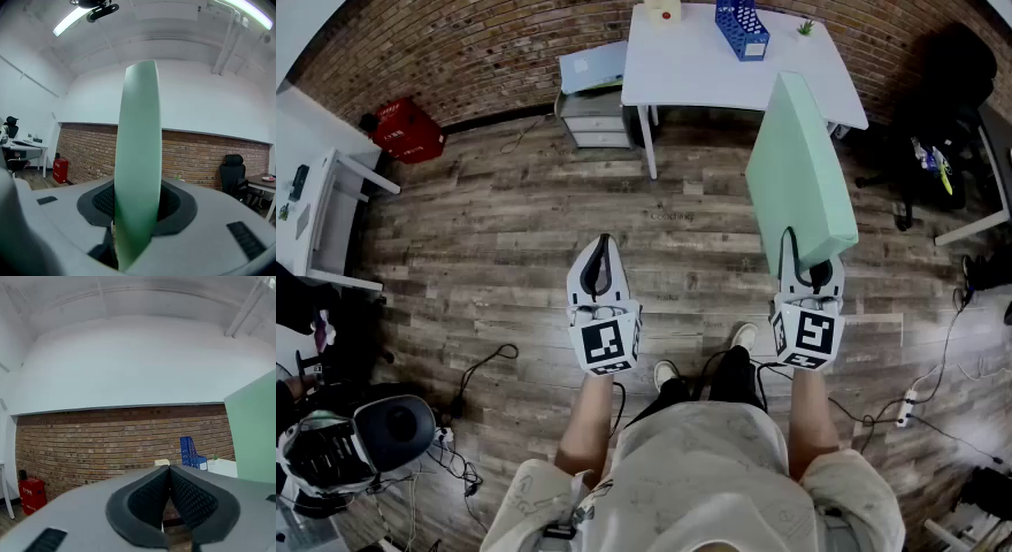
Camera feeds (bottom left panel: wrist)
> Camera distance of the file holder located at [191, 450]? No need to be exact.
0.9 m
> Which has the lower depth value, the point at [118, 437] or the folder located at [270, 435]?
the folder located at [270, 435]
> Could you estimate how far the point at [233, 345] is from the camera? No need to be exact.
1.2 m
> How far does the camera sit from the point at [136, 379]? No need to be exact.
1.2 m
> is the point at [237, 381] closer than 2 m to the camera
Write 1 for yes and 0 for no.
1
